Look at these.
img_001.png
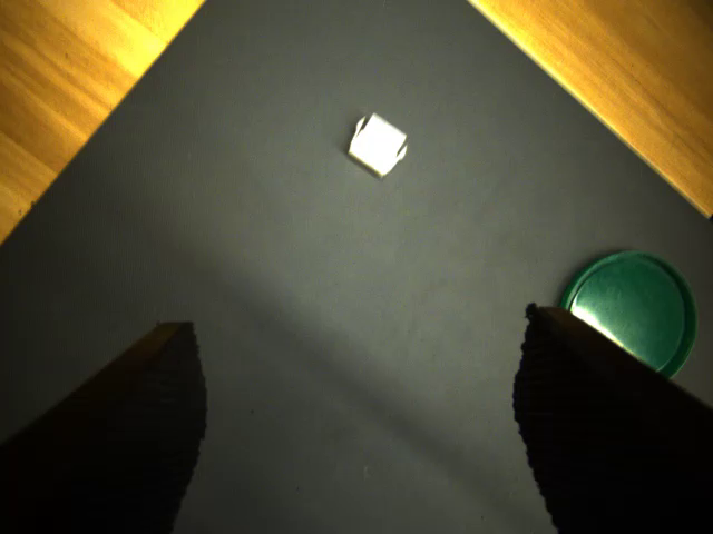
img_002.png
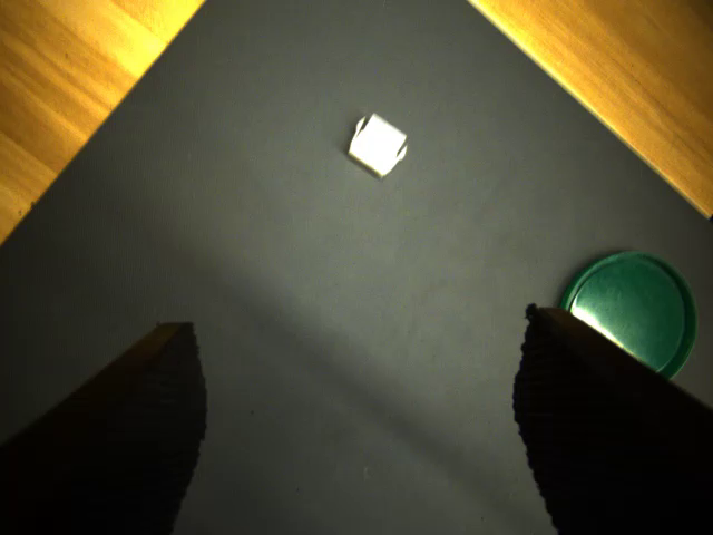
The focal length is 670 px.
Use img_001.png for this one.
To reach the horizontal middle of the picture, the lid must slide left.
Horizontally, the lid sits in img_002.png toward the right.
